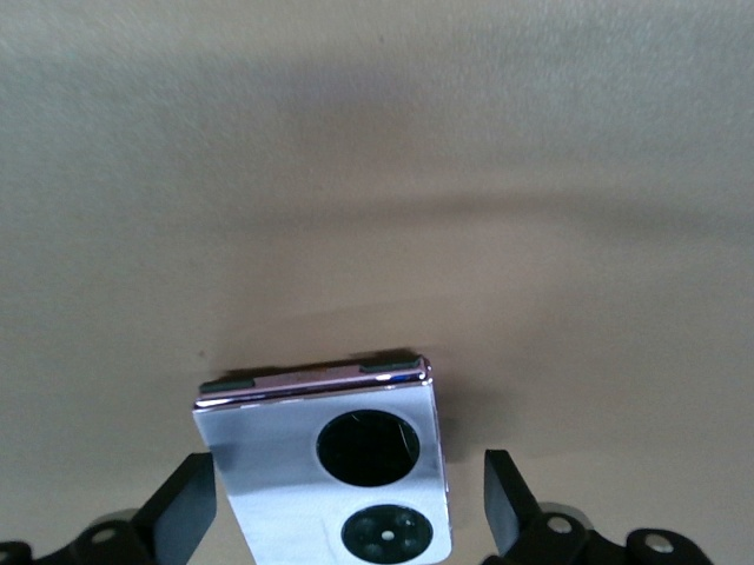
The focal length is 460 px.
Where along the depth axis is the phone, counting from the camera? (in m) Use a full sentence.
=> The distance between the lens and the phone is 0.146 m.
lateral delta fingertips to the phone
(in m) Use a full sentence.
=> In the left-right direction, the phone is displaced from the claw by 0.007 m left.
